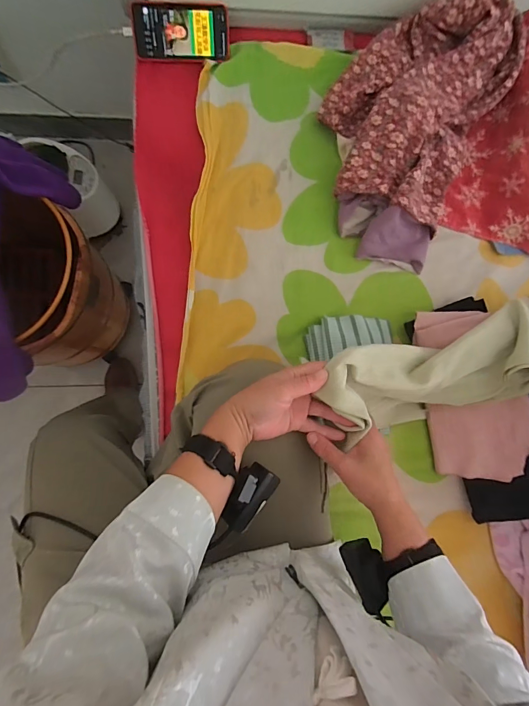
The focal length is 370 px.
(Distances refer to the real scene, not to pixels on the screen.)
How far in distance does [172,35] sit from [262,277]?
424 mm

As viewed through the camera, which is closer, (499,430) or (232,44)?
(499,430)

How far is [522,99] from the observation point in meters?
0.639

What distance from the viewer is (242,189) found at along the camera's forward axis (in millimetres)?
623

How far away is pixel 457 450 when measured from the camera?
597mm

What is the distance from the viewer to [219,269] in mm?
614

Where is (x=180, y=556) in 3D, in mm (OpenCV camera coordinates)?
(-70, 170, 308)

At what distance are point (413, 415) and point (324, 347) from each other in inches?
7.32

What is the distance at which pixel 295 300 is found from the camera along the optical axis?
24.13 inches

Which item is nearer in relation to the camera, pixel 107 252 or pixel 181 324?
pixel 181 324

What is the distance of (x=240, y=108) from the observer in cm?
63.1

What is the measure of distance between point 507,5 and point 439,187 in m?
0.285

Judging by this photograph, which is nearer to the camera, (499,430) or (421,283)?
(499,430)

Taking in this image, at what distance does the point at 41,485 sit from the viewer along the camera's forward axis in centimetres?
51.0

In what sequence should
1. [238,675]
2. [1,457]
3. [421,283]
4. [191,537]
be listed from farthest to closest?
1. [1,457]
2. [421,283]
3. [191,537]
4. [238,675]

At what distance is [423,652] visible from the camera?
273 millimetres

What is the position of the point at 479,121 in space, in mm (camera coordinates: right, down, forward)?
(391, -420, 689)

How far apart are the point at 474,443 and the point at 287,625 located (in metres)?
0.453

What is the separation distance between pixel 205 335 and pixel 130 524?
1.108ft

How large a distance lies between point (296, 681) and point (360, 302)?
1.682 ft

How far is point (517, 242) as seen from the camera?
66.0 centimetres

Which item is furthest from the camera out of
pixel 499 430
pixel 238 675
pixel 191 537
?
pixel 499 430

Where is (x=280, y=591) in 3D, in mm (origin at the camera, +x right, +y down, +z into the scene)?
(14, 203, 313)
